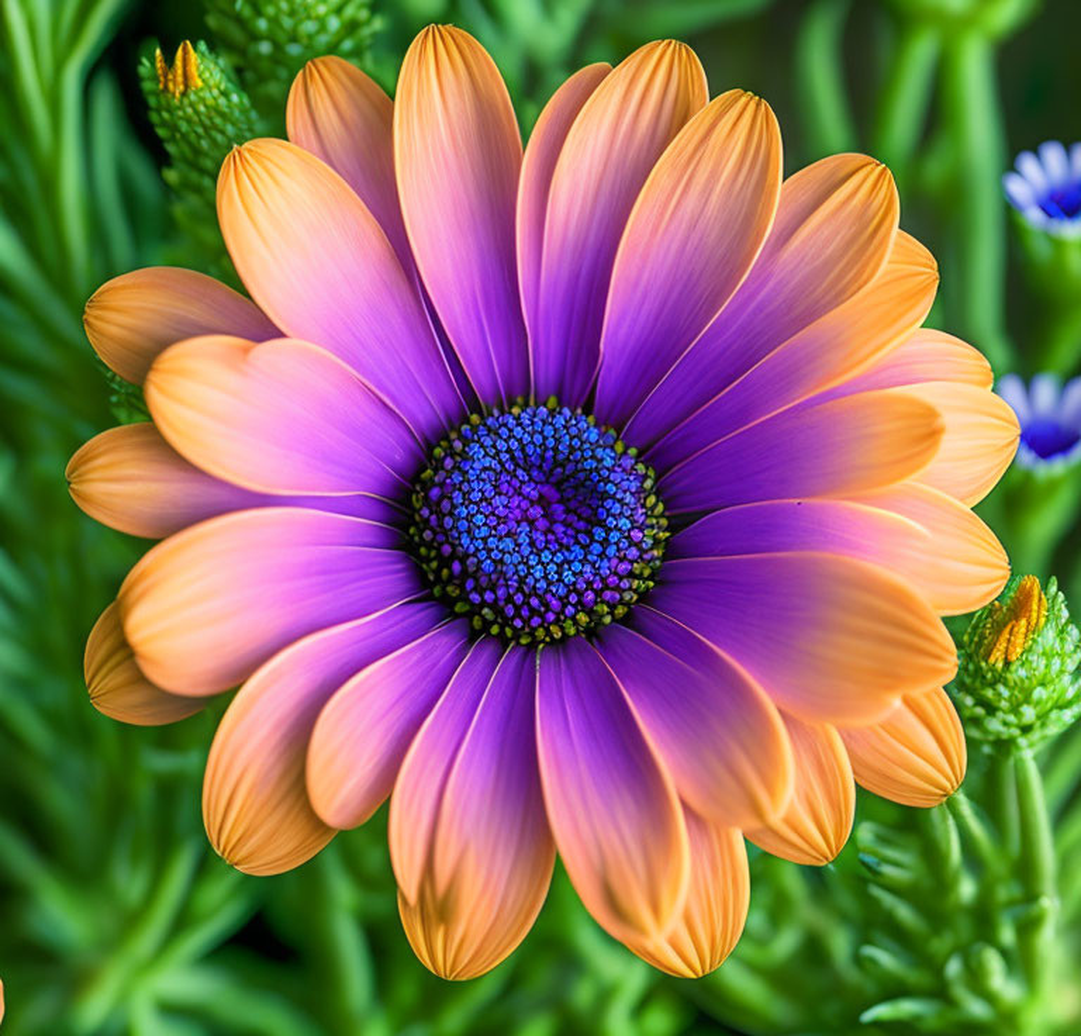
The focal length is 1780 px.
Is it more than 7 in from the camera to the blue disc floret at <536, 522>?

No.

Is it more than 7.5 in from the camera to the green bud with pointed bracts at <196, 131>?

No.

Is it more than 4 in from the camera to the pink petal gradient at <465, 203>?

Yes.

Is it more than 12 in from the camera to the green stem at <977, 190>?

No.

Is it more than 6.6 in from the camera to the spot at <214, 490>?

No.

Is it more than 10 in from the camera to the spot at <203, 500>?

No.

